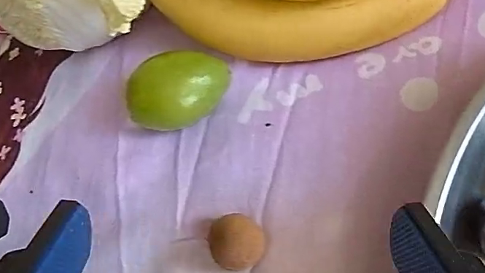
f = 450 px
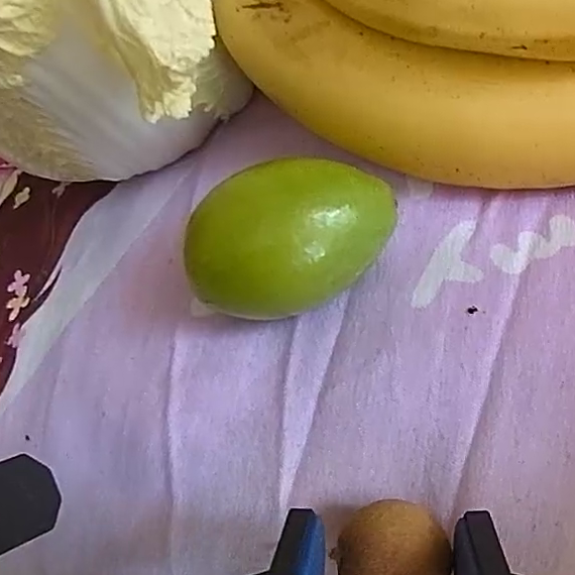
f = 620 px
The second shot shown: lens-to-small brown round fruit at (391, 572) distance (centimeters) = 12
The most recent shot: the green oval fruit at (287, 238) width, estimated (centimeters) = 4
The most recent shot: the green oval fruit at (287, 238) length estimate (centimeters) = 5
